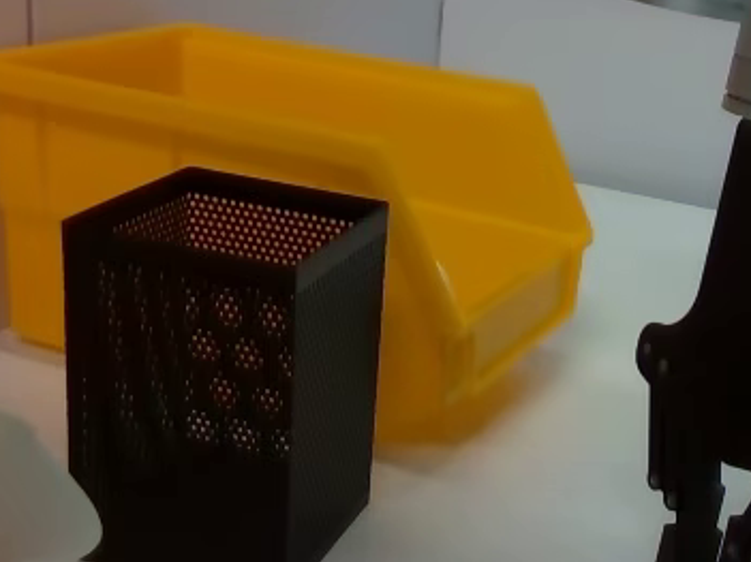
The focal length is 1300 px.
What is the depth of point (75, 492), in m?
0.335
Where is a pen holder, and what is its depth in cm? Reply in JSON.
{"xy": [223, 293], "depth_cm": 35.8}
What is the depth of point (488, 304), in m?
0.479
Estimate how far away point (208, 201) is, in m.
0.430
